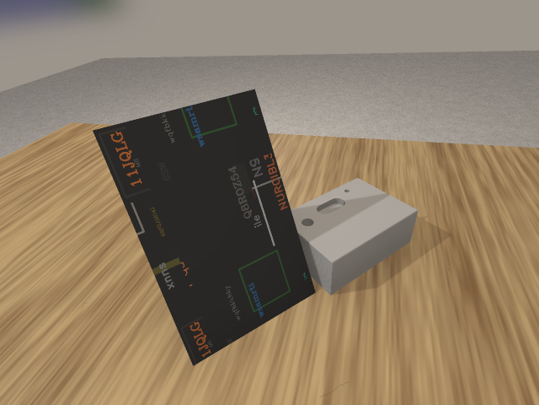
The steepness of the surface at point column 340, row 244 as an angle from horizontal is 0°.
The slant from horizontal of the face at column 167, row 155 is 65°.
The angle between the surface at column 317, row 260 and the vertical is 0°.
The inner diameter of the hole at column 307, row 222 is 1 cm.
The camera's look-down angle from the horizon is 36°.
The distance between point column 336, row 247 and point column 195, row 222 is 10 cm.
